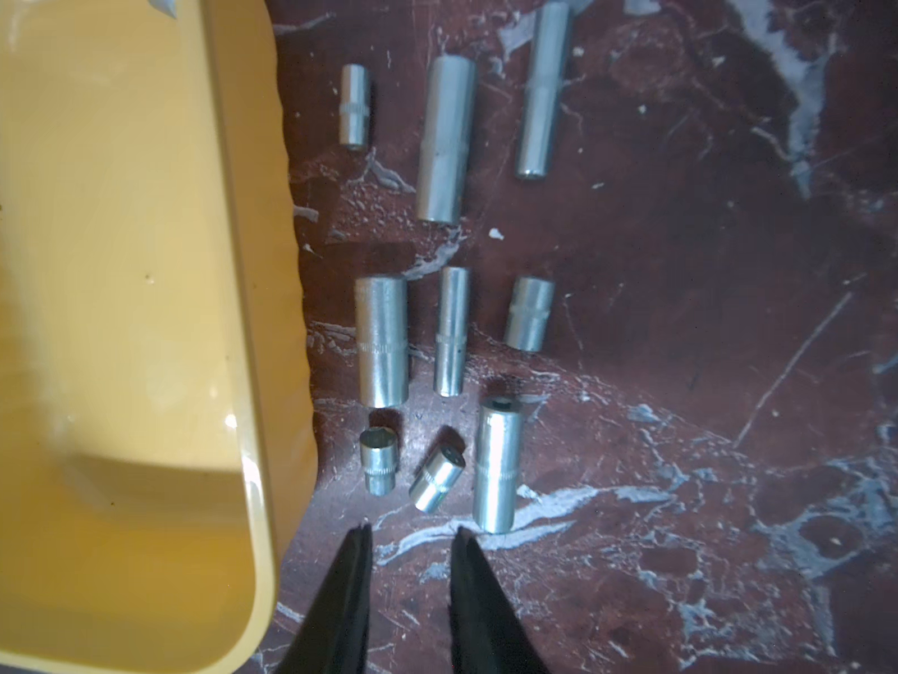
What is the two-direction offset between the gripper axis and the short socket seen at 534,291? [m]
right 0.04 m, up 0.04 m
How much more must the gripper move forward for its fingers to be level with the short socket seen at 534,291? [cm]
6 cm
